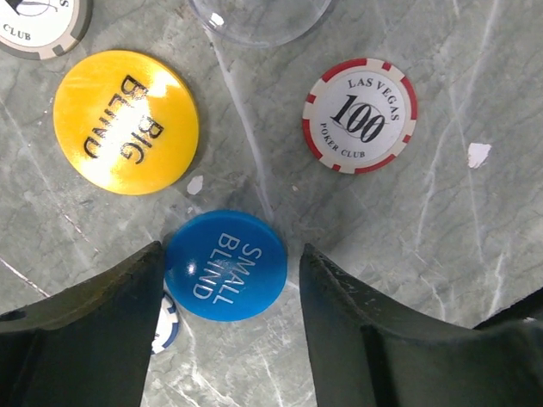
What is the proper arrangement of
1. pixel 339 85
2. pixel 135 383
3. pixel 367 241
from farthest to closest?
1. pixel 367 241
2. pixel 339 85
3. pixel 135 383

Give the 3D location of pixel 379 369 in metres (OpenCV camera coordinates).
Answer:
(0.017, 0.026, 0.059)

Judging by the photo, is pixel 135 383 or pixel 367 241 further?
pixel 367 241

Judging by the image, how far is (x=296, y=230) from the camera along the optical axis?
150mm

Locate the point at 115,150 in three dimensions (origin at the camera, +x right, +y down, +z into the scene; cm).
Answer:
(-5.5, -1.9, 12.7)

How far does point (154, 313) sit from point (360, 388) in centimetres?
8.1

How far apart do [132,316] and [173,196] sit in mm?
52

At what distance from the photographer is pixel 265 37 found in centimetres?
12.1

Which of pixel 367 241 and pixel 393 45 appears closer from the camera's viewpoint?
pixel 393 45

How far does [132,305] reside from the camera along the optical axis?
0.102 metres

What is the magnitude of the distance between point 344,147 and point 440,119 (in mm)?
36

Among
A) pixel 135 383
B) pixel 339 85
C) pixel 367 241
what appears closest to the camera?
pixel 135 383

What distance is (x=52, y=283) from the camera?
0.152 metres

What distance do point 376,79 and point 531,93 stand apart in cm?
5.7

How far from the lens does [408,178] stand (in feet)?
0.476

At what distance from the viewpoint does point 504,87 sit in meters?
0.135

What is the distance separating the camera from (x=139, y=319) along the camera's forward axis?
0.109 m

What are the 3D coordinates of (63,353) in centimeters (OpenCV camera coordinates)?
(-3.7, 2.7, 6.4)

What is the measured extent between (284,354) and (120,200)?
10.3 centimetres

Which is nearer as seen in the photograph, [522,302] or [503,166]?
[503,166]

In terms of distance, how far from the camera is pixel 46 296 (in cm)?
15.5

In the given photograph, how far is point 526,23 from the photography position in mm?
127

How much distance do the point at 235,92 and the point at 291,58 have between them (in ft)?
0.072
